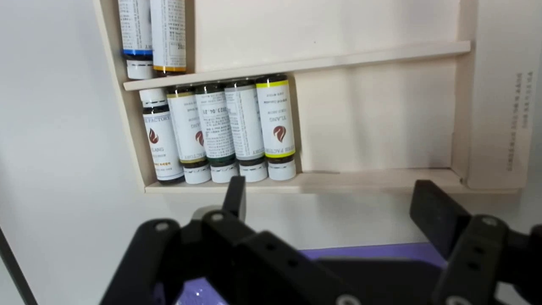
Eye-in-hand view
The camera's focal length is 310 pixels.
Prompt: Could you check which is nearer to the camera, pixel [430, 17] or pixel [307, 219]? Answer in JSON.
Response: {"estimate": "pixel [430, 17]"}

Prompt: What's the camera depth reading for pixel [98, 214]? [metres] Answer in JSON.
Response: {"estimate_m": 0.321}

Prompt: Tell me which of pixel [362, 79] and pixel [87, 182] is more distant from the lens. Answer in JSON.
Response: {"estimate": "pixel [87, 182]"}

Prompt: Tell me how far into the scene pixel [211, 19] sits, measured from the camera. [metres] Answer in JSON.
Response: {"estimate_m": 0.241}

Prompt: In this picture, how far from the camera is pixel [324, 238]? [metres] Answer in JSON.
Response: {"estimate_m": 0.277}

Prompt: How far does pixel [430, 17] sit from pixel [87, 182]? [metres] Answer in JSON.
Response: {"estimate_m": 0.332}

